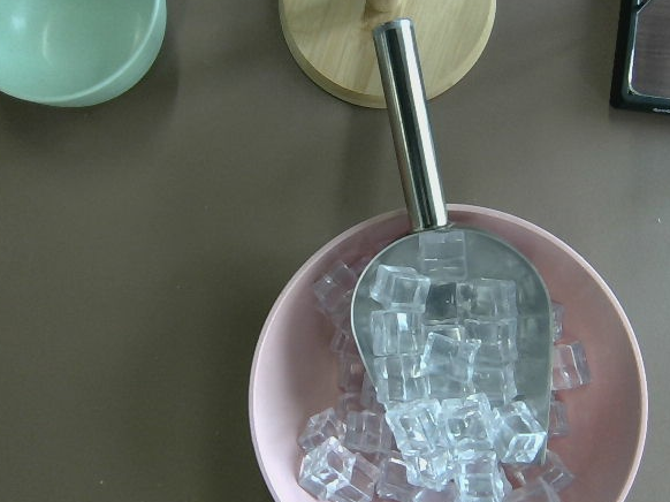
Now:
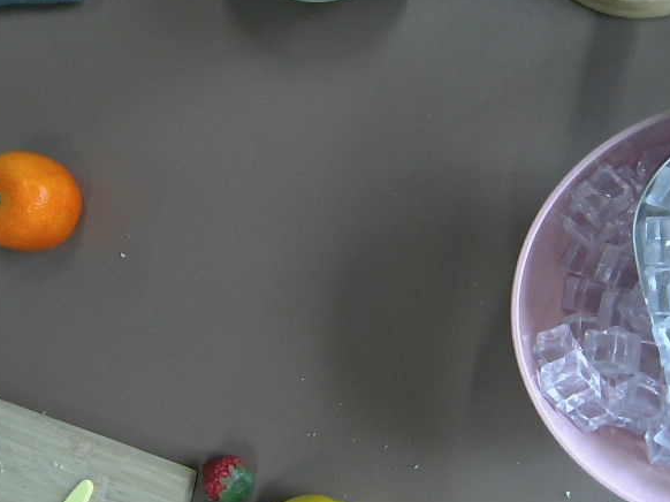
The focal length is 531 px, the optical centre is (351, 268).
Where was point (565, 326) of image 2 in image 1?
[330, 409]
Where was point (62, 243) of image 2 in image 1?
out of view
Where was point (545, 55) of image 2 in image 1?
[308, 146]
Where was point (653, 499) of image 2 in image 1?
out of view
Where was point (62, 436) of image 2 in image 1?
out of view
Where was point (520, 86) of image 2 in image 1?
[288, 176]
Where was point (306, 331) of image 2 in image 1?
[102, 432]
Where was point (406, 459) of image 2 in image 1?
out of view
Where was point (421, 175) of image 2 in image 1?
[203, 266]
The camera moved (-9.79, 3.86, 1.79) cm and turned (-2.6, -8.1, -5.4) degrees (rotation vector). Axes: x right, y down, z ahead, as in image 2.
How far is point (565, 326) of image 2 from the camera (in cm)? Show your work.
Same point in image 1: (330, 409)
Lens distortion: small
Corrected for the turn = (330, 409) rotated by (2.6, 8.1, 5.4) degrees = (393, 385)
Parallax in x = 393 - 565 = -172 px
Pixels from centre = 393 - 351 = 42 px
Depth = (focal length × move right - pixels from centre × move ahead) / parallax = (531 × (-9.79) - 42 × 1.79) / (-172) = (-5198.49 - 75.18) / (-172) = -5273.67 / (-172) = 30.7 cm
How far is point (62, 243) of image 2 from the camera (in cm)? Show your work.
Same point in image 1: out of view, so can't triangulate
Depth ≈ 41.9 cm
